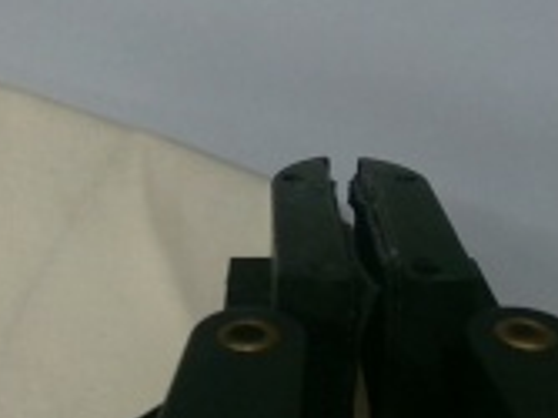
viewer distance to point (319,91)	15.8 centimeters.
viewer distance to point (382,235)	8.7 centimeters.
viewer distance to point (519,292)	13.6 centimeters.
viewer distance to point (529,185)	14.5 centimeters.
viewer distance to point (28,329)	14.1 centimeters.
